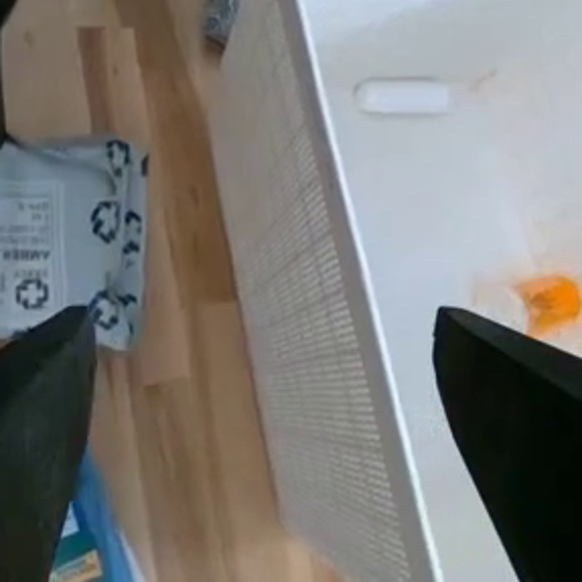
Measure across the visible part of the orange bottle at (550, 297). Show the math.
Real size ≈ 4.2 cm
Endpoints: (544, 275), (560, 327)
Size in the image = √((560 − 544)² + (327 − 275)²) = 54 px
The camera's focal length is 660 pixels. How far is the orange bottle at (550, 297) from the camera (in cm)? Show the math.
Distance = focal length × real size ÷ size in the image = 660 × 4.2 ÷ 54 = 51.3 cm
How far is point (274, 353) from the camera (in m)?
0.41
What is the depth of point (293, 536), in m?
0.43
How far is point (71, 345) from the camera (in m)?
0.09
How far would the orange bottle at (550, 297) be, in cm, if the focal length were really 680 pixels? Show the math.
Distance = focal length × real size ÷ size in the image = 680 × 4.2 ÷ 54 = 52.9 cm
